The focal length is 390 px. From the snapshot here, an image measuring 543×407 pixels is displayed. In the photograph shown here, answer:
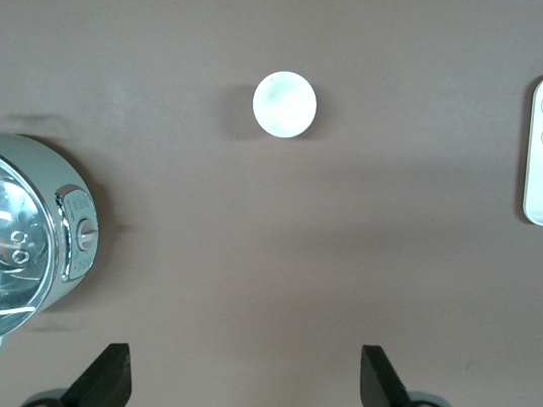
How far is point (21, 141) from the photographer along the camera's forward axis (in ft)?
1.608

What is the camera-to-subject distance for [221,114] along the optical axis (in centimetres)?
56.0

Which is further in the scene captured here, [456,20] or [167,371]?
[167,371]

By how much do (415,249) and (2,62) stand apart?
0.649 meters

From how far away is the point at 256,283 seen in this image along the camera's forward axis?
1.964ft

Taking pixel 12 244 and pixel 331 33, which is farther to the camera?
pixel 331 33

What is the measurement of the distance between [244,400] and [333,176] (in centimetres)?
39.1

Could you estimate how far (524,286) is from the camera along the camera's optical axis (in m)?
0.616

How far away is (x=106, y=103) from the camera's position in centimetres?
55.1

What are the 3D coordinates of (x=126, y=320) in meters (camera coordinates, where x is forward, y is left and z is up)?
(0.601, 0.225, -0.183)

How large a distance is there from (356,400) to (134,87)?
597mm

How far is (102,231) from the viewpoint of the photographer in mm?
579

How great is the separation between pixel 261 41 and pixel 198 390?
1.780 ft

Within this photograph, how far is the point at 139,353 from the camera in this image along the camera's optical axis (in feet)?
2.000

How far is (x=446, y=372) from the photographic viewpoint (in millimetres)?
633

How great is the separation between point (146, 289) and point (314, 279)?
0.852ft

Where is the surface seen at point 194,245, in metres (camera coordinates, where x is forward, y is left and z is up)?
(0.586, 0.115, -0.064)

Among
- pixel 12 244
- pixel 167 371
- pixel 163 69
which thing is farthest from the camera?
pixel 167 371

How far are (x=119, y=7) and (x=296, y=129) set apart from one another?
0.296 meters

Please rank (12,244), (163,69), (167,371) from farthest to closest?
1. (167,371)
2. (163,69)
3. (12,244)

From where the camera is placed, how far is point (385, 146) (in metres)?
0.575

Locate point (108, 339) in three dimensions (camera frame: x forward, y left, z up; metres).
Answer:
(0.604, 0.256, -0.215)

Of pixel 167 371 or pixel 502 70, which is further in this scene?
pixel 167 371
